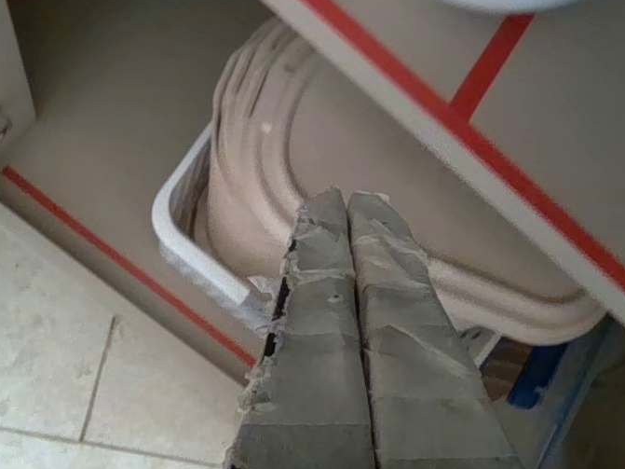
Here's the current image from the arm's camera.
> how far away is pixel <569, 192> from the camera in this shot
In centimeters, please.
24.1 cm.
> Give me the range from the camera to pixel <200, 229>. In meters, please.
0.435 m.
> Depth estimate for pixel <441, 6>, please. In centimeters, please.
23.0 cm.
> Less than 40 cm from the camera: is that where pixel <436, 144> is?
Yes.
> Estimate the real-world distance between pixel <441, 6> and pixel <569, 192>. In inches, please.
3.4 in.
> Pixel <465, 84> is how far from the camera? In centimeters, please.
23.0 cm.
